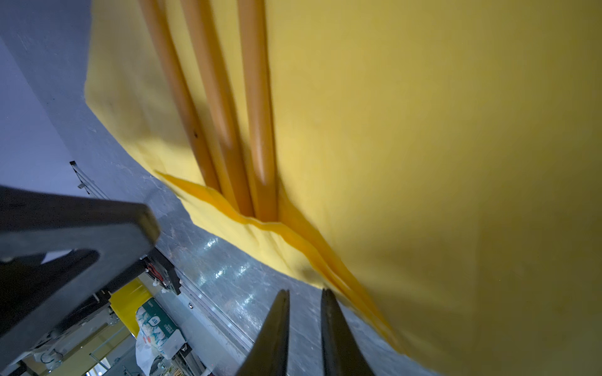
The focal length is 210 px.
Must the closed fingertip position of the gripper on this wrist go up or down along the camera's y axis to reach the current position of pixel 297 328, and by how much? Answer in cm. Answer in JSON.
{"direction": "down", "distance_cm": 4.2}

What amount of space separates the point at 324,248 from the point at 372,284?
0.83 inches

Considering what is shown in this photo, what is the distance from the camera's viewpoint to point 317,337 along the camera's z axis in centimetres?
13.1

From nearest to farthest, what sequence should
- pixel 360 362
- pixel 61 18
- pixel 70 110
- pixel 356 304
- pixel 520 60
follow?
pixel 520 60 < pixel 360 362 < pixel 356 304 < pixel 61 18 < pixel 70 110

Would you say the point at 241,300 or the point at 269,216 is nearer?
the point at 269,216

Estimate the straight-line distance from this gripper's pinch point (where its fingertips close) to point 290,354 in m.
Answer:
0.113

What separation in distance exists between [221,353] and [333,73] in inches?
18.06

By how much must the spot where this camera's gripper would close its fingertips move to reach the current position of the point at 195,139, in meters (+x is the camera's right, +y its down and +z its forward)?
(-0.050, -0.068, 0.003)

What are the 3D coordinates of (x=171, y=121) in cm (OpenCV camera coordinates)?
(-6.9, -2.9, 10.9)

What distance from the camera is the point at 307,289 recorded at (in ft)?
0.372

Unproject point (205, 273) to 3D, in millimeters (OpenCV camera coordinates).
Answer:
(-101, 88, 214)

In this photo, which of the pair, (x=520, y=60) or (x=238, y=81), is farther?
(x=238, y=81)

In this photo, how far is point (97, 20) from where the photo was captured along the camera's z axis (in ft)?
0.368

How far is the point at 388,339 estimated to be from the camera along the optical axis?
8.5 centimetres

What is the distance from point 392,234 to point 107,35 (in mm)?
163

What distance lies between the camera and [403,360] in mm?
92

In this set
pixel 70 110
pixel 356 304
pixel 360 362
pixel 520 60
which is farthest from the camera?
pixel 70 110

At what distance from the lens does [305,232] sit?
8.6 centimetres

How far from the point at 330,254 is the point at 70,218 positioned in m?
0.088

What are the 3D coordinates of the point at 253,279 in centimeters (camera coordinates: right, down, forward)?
(-3.6, 6.5, 14.9)

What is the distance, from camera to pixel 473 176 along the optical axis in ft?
0.153

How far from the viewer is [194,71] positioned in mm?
82

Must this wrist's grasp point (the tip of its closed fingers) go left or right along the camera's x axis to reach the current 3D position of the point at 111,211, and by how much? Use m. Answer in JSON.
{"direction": "left", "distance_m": 0.067}

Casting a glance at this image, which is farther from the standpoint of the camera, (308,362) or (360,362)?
(308,362)

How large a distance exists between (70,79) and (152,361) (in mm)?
679

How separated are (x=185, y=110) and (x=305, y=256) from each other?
0.078 meters

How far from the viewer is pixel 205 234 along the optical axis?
0.550 feet
